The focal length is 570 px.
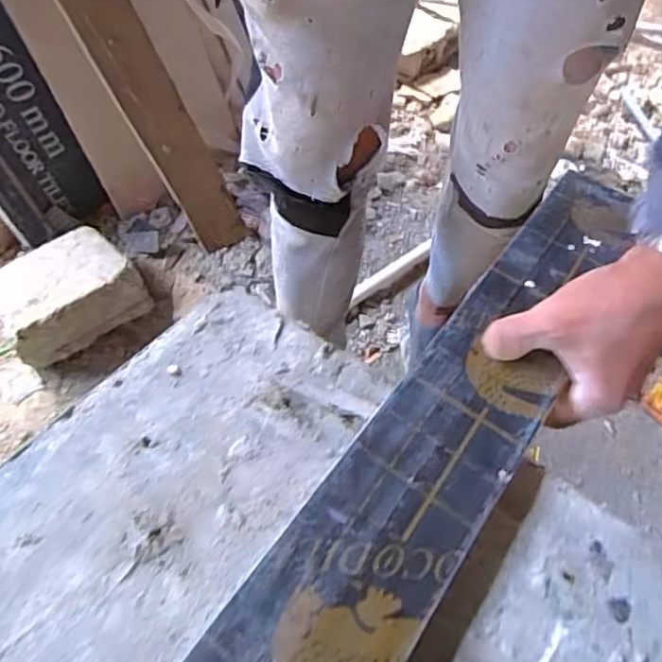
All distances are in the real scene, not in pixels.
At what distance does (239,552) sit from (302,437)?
0.065 metres

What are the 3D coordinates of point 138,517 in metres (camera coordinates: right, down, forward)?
(-0.096, 0.093, 0.335)

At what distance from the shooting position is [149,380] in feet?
1.259

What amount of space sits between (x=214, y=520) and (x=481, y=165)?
1.269 ft

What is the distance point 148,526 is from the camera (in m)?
0.332

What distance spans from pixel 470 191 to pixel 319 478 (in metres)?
0.355

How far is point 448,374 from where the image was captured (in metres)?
0.350

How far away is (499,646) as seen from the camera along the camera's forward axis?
288 millimetres

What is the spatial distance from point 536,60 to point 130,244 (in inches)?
34.50

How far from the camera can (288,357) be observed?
0.389 meters

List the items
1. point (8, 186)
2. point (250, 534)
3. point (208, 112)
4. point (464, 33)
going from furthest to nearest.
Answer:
point (208, 112) > point (8, 186) > point (464, 33) > point (250, 534)

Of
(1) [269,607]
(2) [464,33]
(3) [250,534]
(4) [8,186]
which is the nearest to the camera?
(1) [269,607]

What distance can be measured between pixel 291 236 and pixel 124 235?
2.015 feet

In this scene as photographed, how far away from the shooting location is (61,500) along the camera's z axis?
345 millimetres

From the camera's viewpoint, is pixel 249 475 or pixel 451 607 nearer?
pixel 451 607

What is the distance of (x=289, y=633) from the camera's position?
0.933 ft

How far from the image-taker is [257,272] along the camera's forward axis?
1.069 metres

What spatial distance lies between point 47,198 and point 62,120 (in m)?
0.145

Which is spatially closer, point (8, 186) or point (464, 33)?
point (464, 33)

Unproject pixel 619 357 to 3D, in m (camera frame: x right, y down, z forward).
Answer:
(0.164, 0.014, 0.308)

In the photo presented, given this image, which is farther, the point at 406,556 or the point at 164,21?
the point at 164,21

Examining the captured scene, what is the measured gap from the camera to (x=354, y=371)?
0.380m

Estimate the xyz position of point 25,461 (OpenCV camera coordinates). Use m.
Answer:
(-0.164, 0.067, 0.358)
